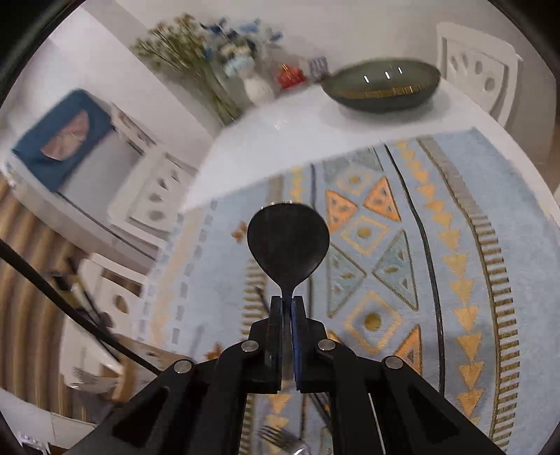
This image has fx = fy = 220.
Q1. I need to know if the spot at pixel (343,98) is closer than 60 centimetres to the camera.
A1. Yes.

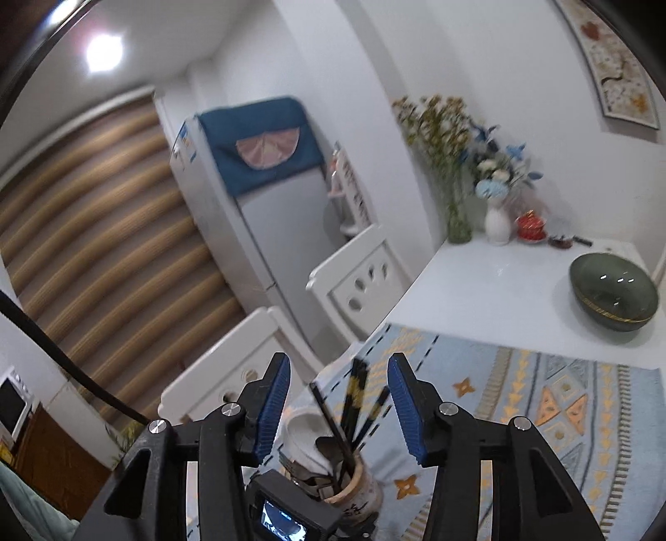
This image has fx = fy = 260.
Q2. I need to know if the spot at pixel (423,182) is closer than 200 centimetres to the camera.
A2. Yes.

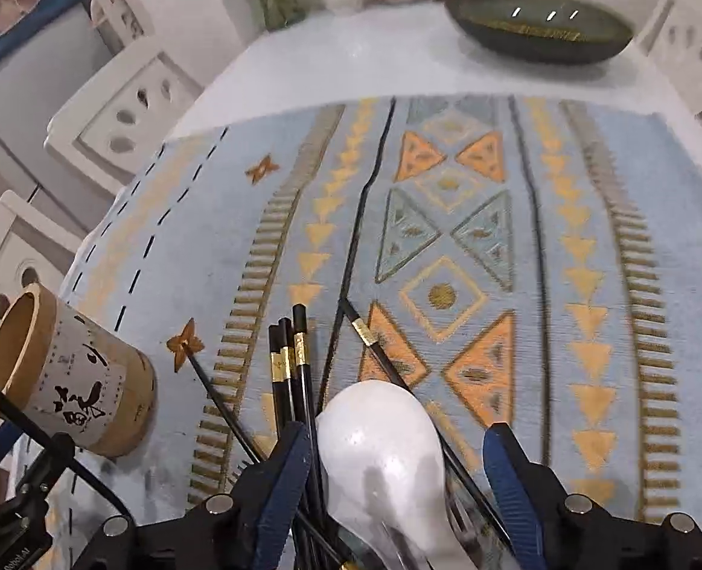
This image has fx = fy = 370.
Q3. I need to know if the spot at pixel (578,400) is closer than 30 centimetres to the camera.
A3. Yes.

